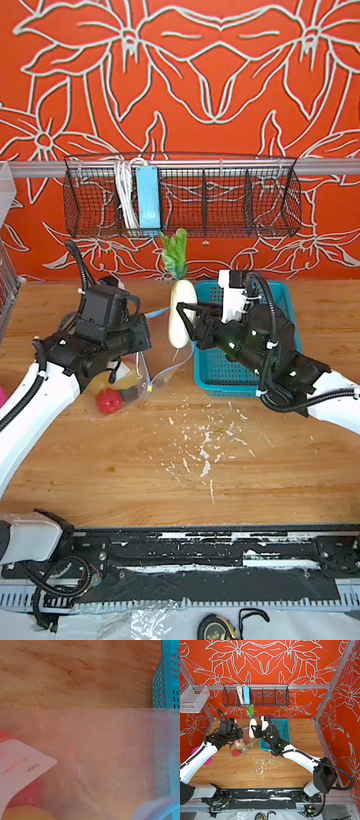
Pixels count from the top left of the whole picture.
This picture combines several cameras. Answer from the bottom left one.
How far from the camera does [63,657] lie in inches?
16.05

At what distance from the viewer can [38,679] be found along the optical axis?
0.38m

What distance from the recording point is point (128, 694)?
0.42 metres

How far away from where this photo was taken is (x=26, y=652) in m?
0.39

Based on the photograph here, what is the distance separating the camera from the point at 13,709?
0.36 m

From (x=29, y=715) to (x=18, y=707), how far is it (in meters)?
0.02

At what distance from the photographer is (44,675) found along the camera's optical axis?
1.276ft

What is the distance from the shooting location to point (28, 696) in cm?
37.2

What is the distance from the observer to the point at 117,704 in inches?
15.95

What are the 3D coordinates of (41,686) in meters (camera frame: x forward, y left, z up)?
(0.382, 0.073, 0.067)

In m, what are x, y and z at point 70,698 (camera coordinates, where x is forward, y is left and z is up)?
(0.387, 0.029, 0.050)

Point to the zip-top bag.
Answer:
[96,760]
